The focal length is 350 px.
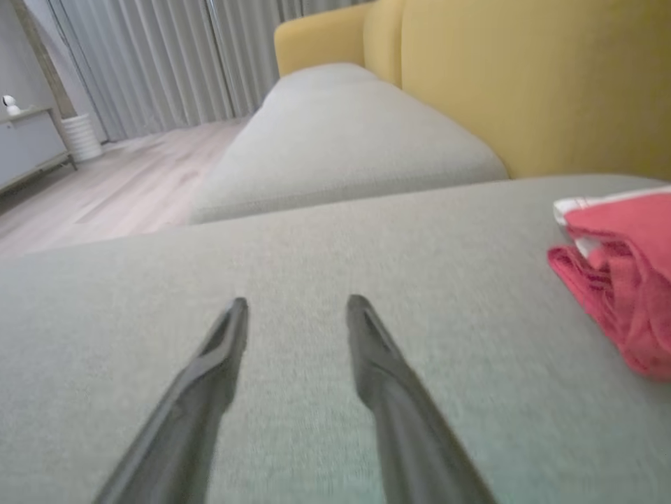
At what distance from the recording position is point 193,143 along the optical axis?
2.729 meters

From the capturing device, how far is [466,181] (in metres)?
0.568

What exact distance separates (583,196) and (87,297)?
46.4 cm

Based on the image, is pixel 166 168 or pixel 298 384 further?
pixel 166 168

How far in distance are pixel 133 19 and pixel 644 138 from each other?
386.8cm

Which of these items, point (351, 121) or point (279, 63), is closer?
point (351, 121)

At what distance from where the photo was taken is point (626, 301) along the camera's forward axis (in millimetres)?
168

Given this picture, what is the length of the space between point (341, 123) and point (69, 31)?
3741 mm

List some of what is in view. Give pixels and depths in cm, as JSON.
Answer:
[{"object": "garment", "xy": [663, 280], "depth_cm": 15.3}]

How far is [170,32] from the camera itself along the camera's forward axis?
307.5 cm

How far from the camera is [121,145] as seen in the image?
319.5 centimetres

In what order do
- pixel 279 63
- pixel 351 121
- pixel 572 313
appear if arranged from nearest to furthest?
pixel 572 313
pixel 351 121
pixel 279 63

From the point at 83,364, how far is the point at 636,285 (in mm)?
312

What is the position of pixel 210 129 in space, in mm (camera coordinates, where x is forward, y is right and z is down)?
(3164, -1161, -1136)

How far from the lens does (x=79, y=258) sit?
1.170ft

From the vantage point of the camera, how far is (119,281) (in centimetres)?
29.4

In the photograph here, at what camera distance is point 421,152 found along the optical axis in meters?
0.598

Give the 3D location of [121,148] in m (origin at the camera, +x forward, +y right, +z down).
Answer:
(3.066, -1.995, -0.971)
